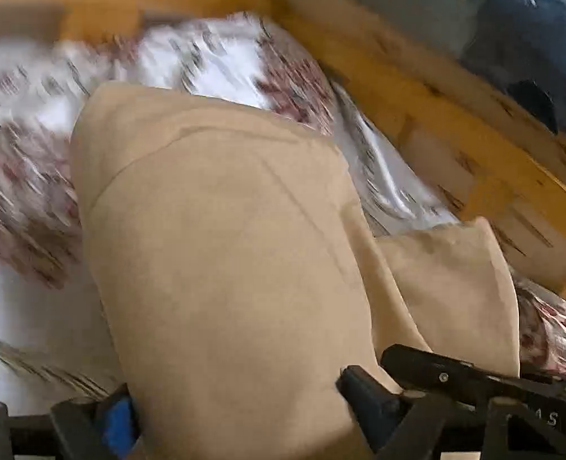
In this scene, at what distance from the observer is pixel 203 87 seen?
48.6 cm

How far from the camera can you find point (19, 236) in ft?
0.892

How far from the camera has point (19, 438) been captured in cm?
7.1

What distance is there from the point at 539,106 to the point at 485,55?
0.099 meters

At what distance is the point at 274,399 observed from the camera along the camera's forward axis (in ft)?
0.391

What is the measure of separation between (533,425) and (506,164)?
1.767 ft

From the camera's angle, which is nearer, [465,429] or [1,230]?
[465,429]

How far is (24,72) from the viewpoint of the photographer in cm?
40.5

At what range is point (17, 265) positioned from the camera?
0.256m

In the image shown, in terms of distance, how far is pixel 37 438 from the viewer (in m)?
0.073

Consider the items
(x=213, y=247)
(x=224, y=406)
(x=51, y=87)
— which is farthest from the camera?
(x=51, y=87)

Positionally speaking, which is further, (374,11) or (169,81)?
(374,11)

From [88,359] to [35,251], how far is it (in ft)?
0.318

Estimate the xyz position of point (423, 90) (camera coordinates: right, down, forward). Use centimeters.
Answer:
(21.2, -21.2, 58.1)

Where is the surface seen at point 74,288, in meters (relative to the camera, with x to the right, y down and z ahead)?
(-0.147, 0.039, 0.267)

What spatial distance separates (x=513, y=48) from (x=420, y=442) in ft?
1.793

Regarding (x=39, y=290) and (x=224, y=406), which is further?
(x=39, y=290)

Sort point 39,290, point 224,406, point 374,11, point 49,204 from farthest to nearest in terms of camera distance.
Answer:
1. point 374,11
2. point 49,204
3. point 39,290
4. point 224,406

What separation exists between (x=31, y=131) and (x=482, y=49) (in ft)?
1.809

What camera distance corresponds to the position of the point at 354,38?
0.644 m

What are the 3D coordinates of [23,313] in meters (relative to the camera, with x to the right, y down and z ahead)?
(-0.172, 0.052, 0.235)

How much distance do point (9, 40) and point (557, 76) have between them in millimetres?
705

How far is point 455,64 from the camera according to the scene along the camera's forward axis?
550 millimetres
